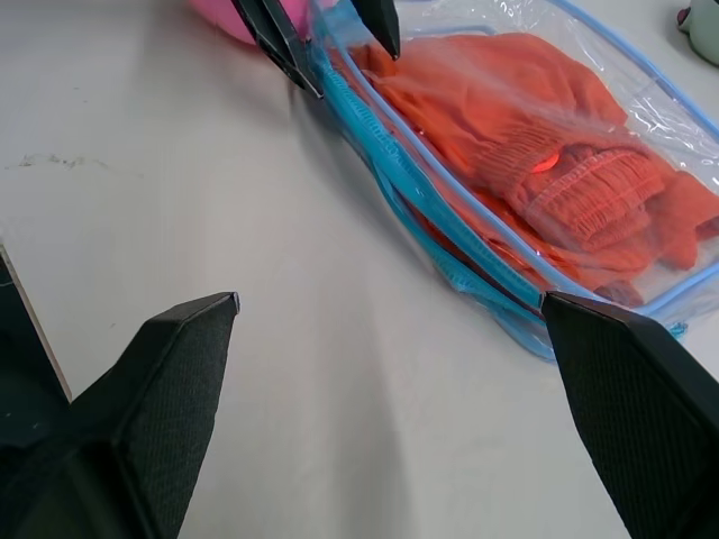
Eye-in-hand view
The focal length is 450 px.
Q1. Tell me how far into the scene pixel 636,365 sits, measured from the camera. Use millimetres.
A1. 68 mm

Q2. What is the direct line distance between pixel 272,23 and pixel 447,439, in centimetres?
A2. 20.5 cm

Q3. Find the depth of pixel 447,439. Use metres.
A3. 0.178 m

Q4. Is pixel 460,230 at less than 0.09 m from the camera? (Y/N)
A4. N

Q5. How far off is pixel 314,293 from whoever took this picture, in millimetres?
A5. 205 mm

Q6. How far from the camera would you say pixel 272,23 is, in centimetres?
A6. 21.2 cm

